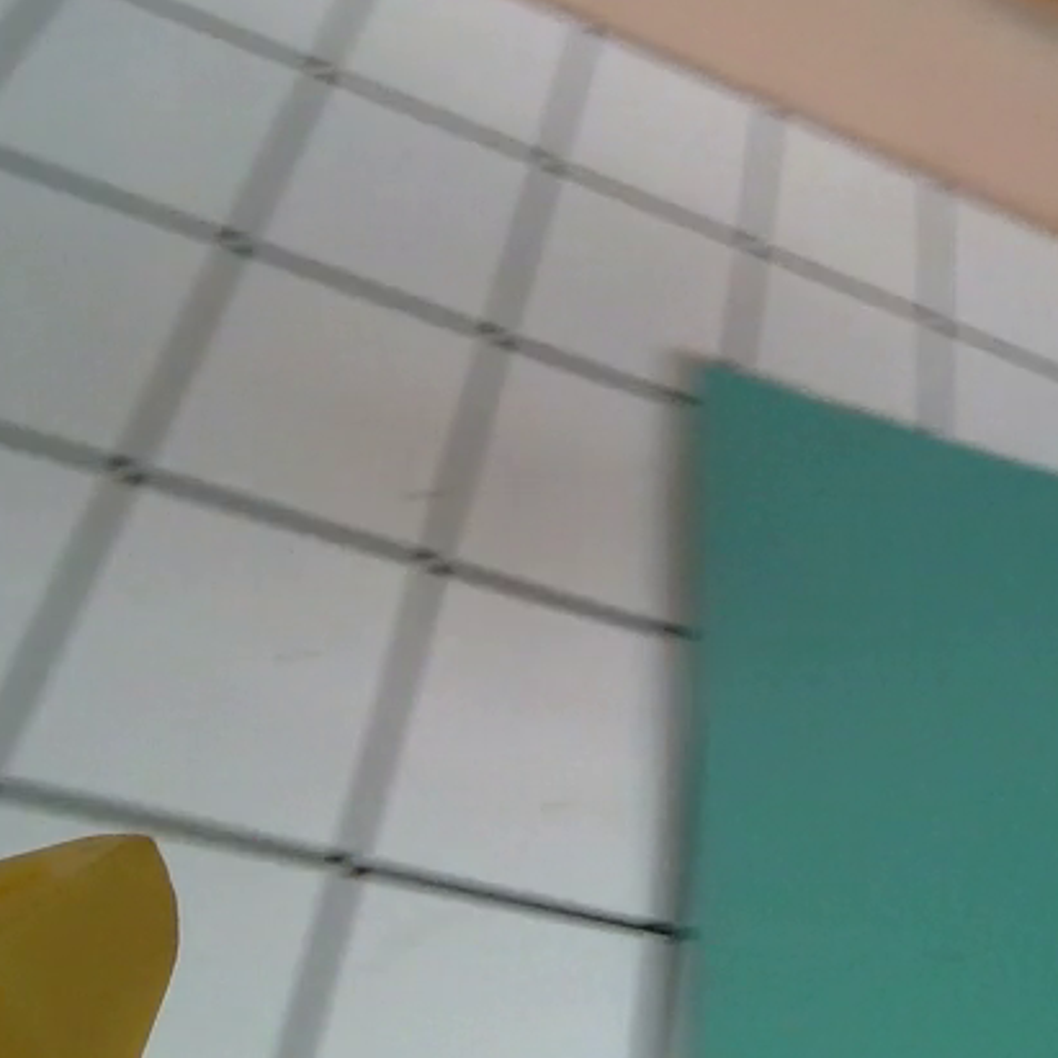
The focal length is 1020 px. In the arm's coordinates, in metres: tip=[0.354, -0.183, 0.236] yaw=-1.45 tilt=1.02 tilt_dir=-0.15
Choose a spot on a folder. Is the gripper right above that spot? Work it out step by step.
Folder: pixel (935, 796)
Where the gripper would land: (331, 1011)
Gap right in the image ≈ 0.206 m
Gap up in the image ≈ 0.078 m
Image right, in the arm's axes = (cos(yaw), sin(yaw)) = (cos(-1.45), sin(-1.45)) = (0.121, -0.993)
Image up, in the arm's axes = (-sin(yaw), cos(yaw)) = (0.993, 0.121)
Move = gap right * image right + gap up * image up = 0.206 * (0.121, -0.993) + 0.078 * (0.993, 0.121) = (0.102, -0.195) m
Goal = tip + move = (0.354, -0.183) + (0.102, -0.195) = (0.456, -0.378) m
Length of the move = sqrt(0.102^2 + (-0.195)^2) = 0.220 m
Lined up (within 0.02 m)? 0.220 >= 0.02, so no
